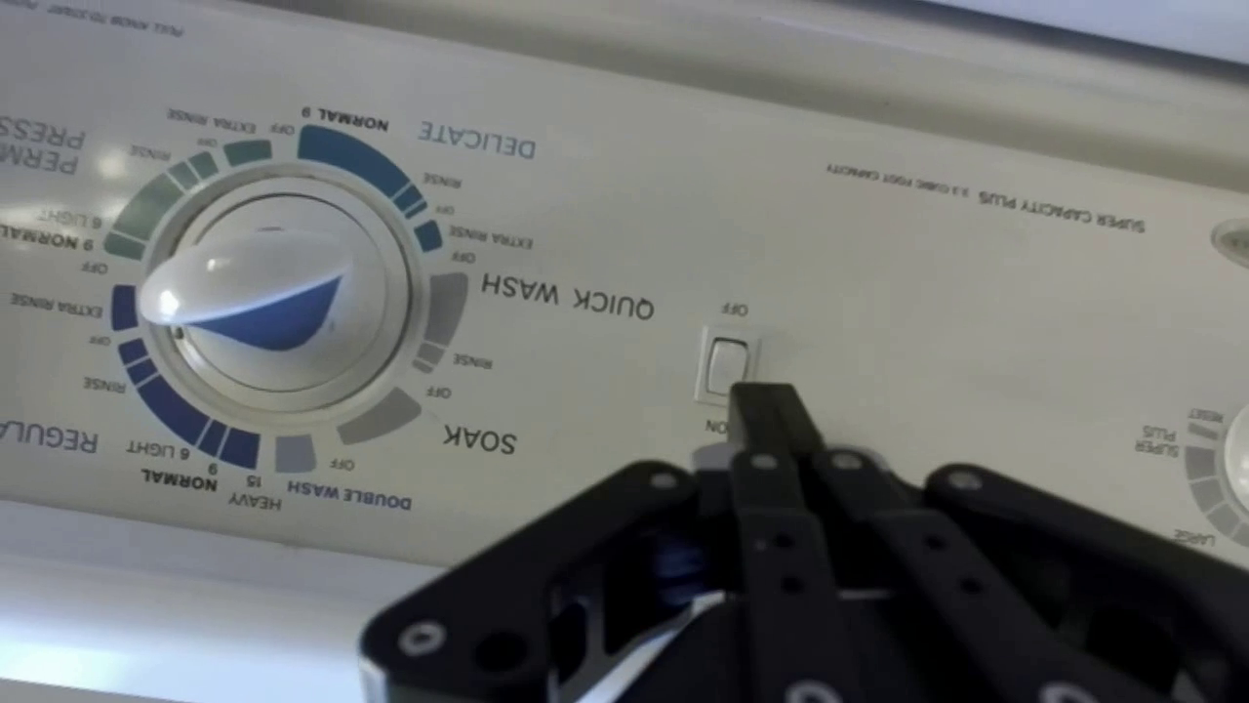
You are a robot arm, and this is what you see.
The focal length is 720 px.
To fit around the large cycle dial at (288,309), the fingers should spread nine centimetres.
The range from the camera to the large cycle dial at (288,309) is seventeen centimetres.
